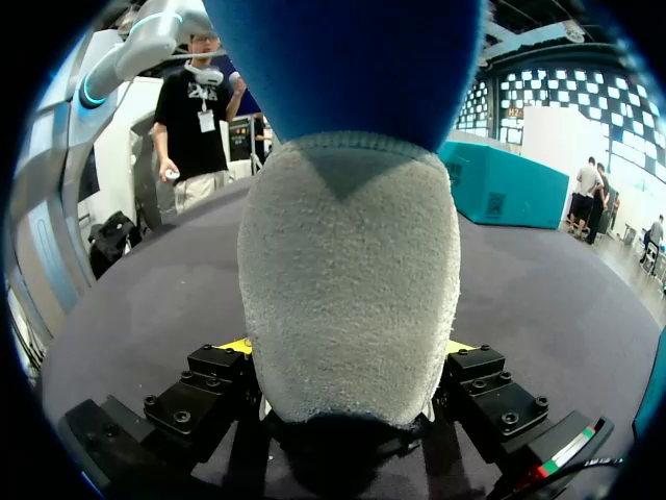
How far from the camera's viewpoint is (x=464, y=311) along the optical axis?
162mm

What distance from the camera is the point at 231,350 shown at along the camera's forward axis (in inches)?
2.88

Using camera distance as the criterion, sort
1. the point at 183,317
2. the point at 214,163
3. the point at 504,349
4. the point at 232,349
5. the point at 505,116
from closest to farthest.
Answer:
the point at 232,349 < the point at 504,349 < the point at 183,317 < the point at 214,163 < the point at 505,116

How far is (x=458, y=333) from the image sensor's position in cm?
14.2

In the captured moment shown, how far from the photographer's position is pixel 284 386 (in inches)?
2.11

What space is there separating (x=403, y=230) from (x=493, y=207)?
381mm

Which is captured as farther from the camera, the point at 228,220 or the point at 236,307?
the point at 228,220

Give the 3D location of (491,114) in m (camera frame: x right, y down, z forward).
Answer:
(4.057, -3.992, 4.191)

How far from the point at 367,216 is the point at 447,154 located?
0.471 meters

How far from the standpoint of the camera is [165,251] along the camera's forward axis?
25.2 cm

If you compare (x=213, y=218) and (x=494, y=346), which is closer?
(x=494, y=346)

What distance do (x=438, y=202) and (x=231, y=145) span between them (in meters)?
5.298

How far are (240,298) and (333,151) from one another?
0.554 ft

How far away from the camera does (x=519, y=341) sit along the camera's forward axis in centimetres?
12.5

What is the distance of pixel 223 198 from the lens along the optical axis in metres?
0.503

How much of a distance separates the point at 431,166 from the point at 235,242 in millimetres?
285

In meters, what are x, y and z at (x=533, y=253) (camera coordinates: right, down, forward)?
(0.286, -0.004, 0.248)

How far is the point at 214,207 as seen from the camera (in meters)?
0.430

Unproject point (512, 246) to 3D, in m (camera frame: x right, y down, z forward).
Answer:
(0.255, -0.015, 0.269)

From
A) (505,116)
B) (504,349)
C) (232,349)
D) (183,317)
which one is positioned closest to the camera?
(232,349)

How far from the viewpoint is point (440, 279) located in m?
0.052

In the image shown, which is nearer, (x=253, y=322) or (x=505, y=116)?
(x=253, y=322)

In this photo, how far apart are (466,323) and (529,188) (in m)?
0.352
